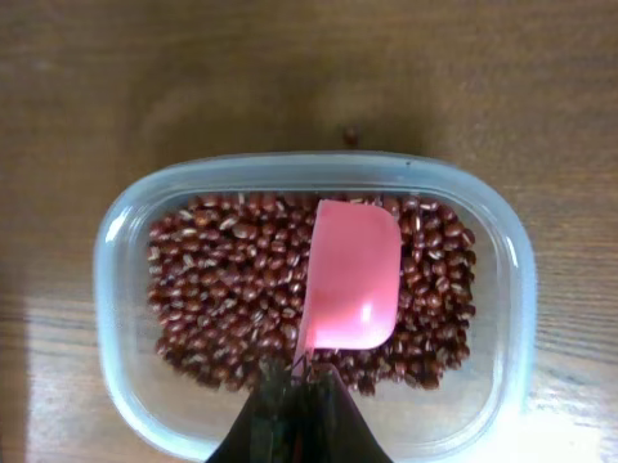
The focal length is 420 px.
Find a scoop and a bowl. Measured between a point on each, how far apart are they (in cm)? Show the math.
Scoop: pixel (353, 281), depth ≈ 11.7 cm
Bowl: pixel (438, 425), depth ≈ 22.2 cm
Gap in the image plane ≈ 10.6 cm
Depth gap = 22.2 − 11.7 = 10.5 cm
Distance = √(gap in the image plane² + depth gap²) = √(10.6² + 10.5²) = 14.9 cm
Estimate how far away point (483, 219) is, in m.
0.143
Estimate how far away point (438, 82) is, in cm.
20.4
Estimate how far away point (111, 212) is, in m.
0.158
